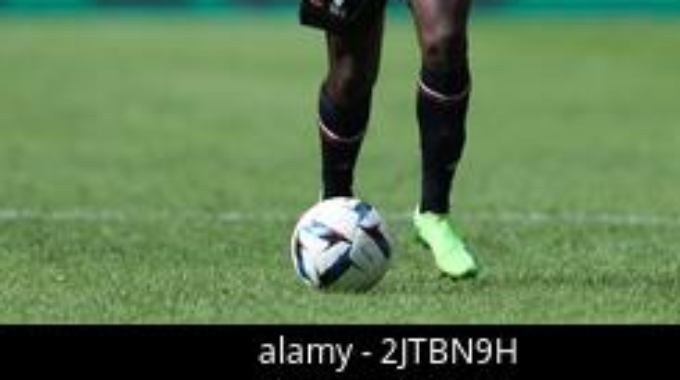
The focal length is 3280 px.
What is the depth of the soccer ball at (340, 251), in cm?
1018.8
